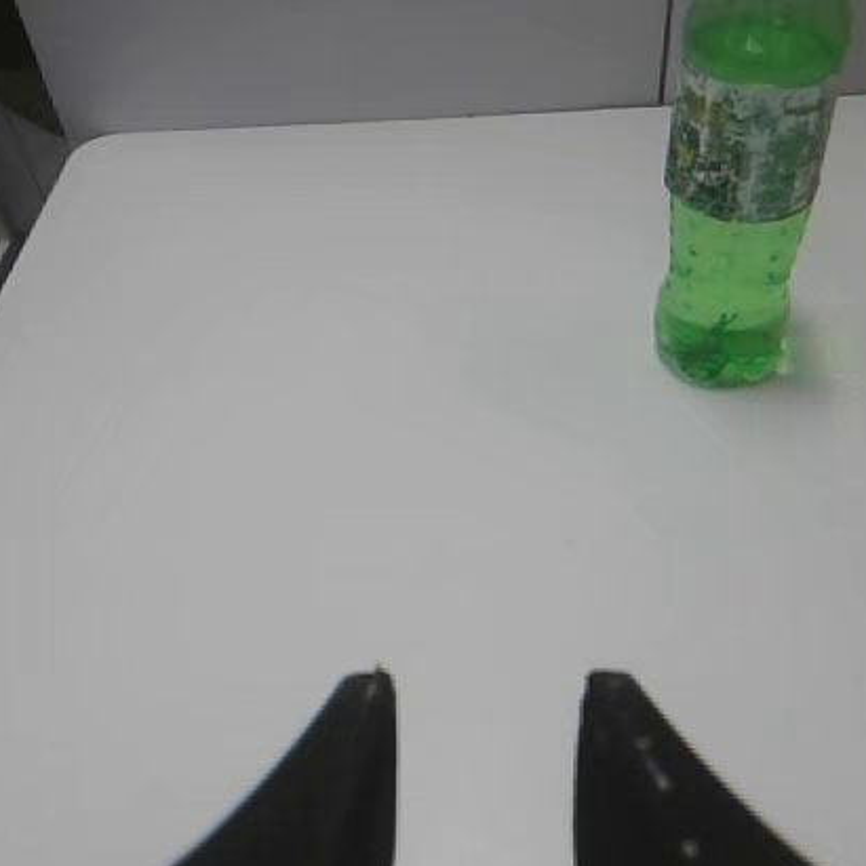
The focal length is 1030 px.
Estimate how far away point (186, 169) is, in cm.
61.3
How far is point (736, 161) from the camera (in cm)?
38.9
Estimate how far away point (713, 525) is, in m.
0.421
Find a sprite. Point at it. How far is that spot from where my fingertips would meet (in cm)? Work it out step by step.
Where the fingertips would meet: at (484, 756), depth ≈ 12.0 cm
Sprite: at (734, 211), depth ≈ 40.5 cm
Ahead = object depth - fingertip depth = 40.5 - 12.0 = 28.5 cm
Right of the fingertips ≈ 10.3 cm
Down from the fingertips ≈ -13.6 cm
Total distance = √(ahead² + right² + down²) = √(28.5² + 10.3² + (-13.6)²) = 33.2 cm
